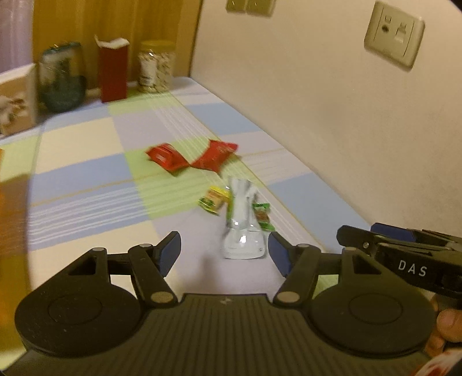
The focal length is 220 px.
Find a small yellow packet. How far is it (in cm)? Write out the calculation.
Position in the image: (214, 200)
Endpoints: (207, 191), (223, 205)
Size in pixels = √((223 - 207)² + (205 - 191)²) = 21 px
Actual size ≈ 2.7 cm
Depth = focal length · actual size / size in pixels = 220 · 2.7 / 21 = 28.3 cm
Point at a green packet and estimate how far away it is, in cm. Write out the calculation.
Position in the image: (263, 215)
Endpoints: (260, 203), (266, 231)
Size in pixels = √((266 - 260)² + (231 - 203)²) = 29 px
Actual size ≈ 3.7 cm
Depth = focal length · actual size / size in pixels = 220 · 3.7 / 29 = 28.1 cm
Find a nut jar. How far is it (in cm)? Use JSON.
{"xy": [156, 71], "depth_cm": 47.6}
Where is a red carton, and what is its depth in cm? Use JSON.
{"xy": [113, 72], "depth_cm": 40.2}
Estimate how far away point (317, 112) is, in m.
0.343
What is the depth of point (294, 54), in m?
0.339
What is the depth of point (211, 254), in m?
0.224
